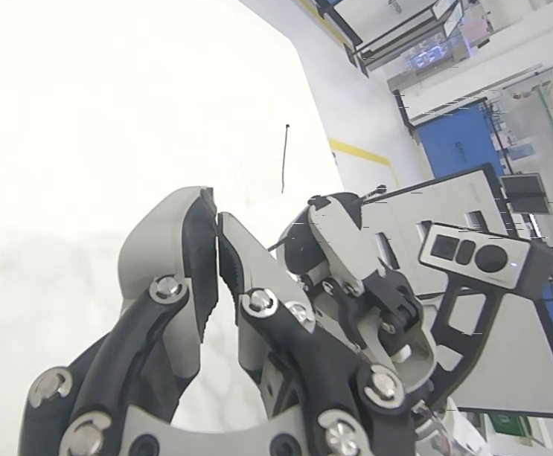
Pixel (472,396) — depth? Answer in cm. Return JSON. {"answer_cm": 109.3}
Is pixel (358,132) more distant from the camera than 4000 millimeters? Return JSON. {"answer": false}
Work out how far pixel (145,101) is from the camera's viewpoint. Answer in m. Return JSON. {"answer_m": 0.304}
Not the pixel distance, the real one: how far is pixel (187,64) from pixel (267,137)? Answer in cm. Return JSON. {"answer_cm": 15.8}
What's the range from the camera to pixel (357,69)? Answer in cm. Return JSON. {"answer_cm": 319.7}
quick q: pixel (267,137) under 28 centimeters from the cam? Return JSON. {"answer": false}
